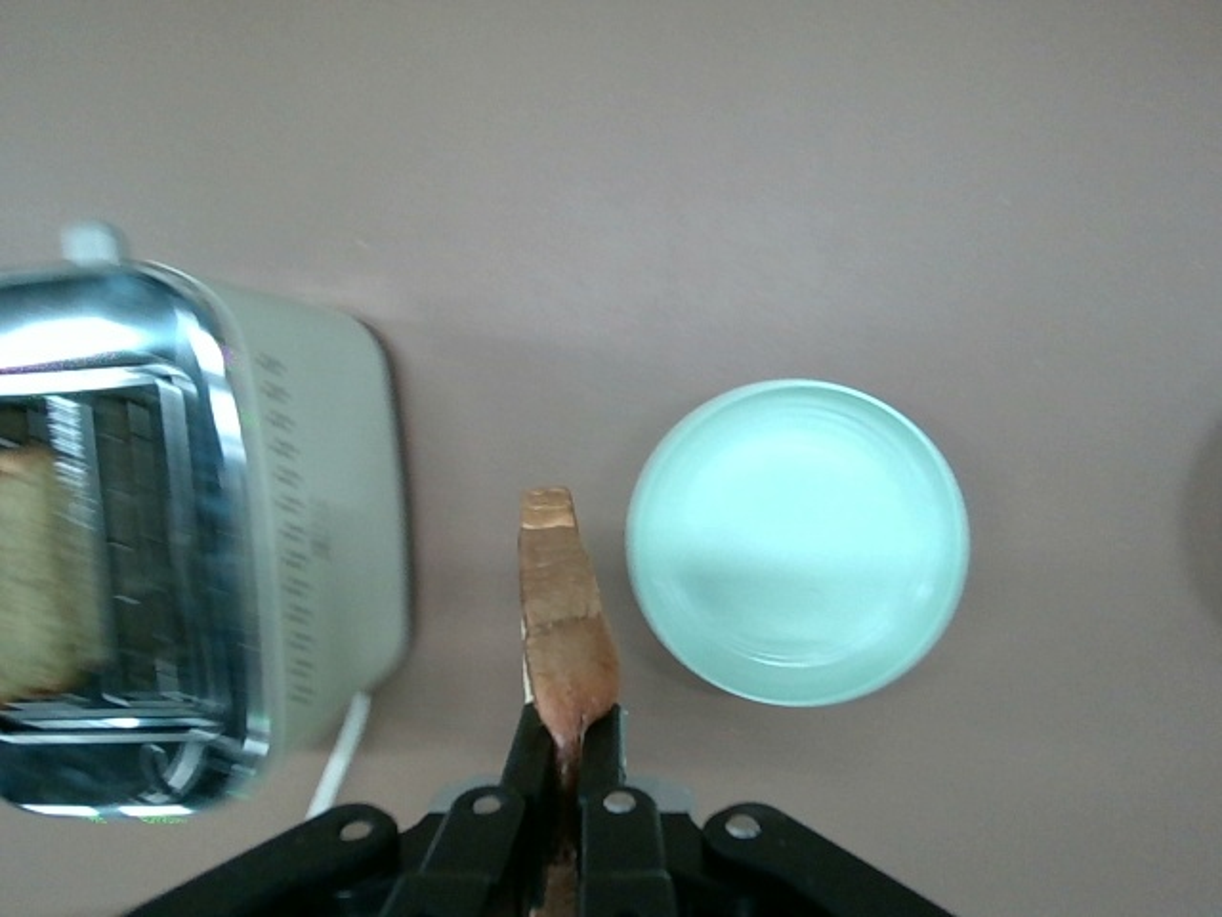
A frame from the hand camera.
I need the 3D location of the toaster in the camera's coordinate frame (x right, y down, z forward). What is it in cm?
(-17.0, -2.0, 31.2)

